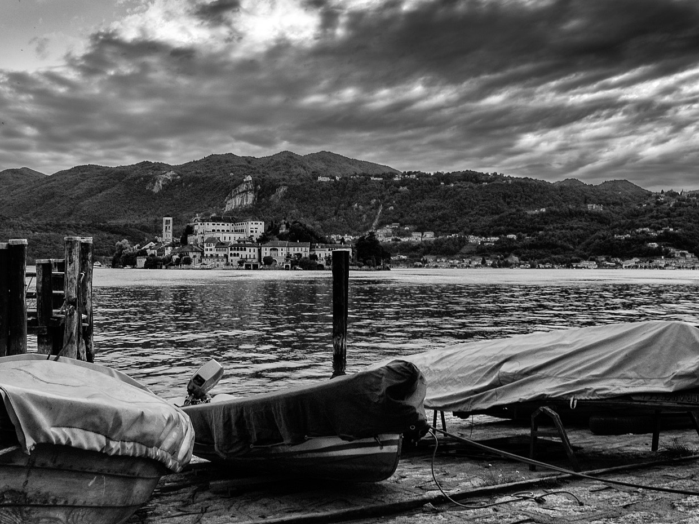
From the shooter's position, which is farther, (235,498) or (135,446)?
(235,498)

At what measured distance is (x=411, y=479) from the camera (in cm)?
778

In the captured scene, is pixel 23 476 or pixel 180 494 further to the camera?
pixel 180 494

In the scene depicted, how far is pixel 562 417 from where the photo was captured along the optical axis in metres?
10.1

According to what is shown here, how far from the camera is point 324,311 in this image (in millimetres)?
45332

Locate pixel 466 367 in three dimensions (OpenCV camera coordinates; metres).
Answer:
(1.61, 1.46, 9.14)

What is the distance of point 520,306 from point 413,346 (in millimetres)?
23284

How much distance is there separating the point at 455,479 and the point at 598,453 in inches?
94.7

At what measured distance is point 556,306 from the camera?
47953 mm

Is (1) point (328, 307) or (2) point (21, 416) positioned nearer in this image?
(2) point (21, 416)

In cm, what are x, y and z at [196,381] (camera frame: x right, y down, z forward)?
(-208, 163, 898)

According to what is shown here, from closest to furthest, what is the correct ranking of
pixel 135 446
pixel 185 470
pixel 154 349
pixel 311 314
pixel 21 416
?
pixel 21 416 < pixel 135 446 < pixel 185 470 < pixel 154 349 < pixel 311 314

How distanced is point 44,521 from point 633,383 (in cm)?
654

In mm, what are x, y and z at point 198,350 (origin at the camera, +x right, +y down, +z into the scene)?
(-5913, 3483, 25789)

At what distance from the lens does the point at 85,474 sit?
449 cm

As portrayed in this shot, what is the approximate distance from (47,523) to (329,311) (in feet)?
137

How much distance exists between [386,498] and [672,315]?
35.7 metres

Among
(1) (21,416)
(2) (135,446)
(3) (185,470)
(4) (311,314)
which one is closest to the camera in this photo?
(1) (21,416)

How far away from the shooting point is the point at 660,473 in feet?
25.6

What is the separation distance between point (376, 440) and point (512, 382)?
8.54ft

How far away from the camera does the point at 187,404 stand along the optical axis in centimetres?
850

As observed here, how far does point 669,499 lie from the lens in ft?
21.8

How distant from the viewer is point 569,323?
33691mm
